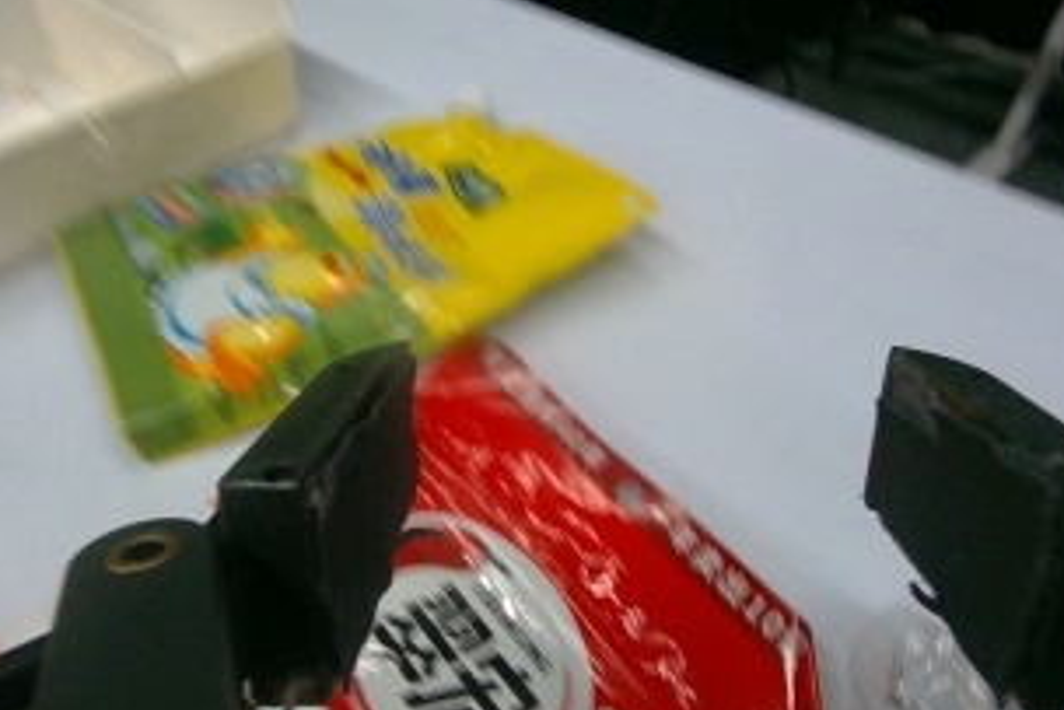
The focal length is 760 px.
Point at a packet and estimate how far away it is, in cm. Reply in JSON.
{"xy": [351, 246], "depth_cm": 28.4}
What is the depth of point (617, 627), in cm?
19.7
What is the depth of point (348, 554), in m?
0.076
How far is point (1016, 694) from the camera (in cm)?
7.2
